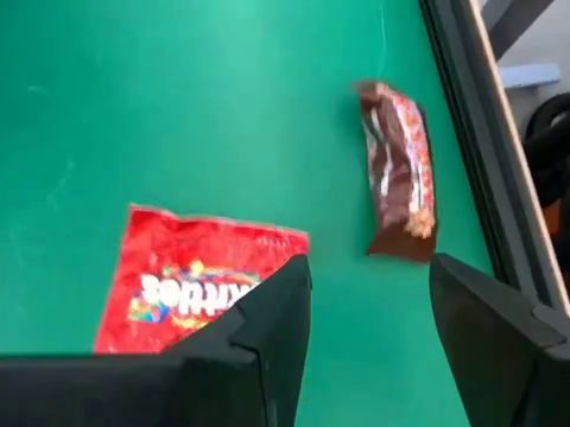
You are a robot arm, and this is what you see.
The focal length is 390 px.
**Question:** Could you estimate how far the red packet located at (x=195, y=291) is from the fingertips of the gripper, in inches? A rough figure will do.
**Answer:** 4 inches.

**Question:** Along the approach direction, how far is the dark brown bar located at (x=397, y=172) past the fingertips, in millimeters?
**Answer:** 73 millimeters ahead.

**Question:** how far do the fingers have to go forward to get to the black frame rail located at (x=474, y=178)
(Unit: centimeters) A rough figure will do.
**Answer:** Approximately 10 centimeters.

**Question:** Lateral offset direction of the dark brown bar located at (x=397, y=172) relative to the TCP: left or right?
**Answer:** right

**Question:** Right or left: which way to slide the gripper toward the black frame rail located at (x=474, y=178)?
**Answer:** Right, no doubt.

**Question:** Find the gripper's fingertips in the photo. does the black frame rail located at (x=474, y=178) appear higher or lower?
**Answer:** The black frame rail located at (x=474, y=178) is higher in the photo.

